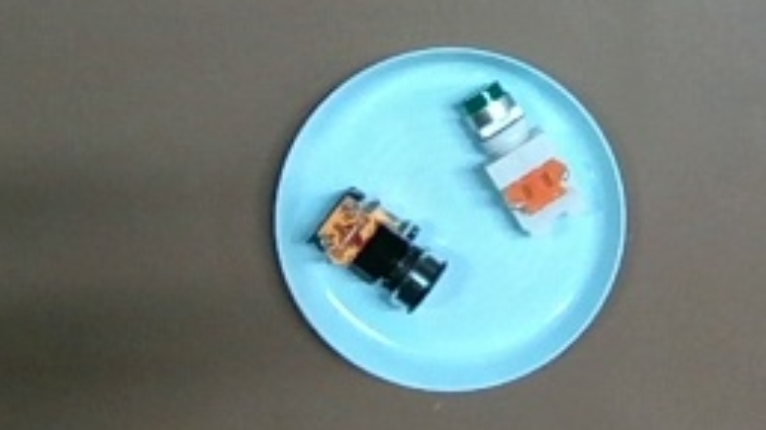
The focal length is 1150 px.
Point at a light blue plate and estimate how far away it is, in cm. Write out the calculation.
Pixel: (518, 298)
Edges: (328, 98), (572, 341)
Span in the image = sqrt((572 - 328)^2 + (341 - 98)^2) = 344 px
Real span: about 18.4 cm
Distance from the camera = focal length * real span / span in the image = 1150 * 18.4 / 344 = 61.5 cm
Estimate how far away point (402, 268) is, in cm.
59.9
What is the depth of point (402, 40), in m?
0.61
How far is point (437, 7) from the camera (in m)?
0.61
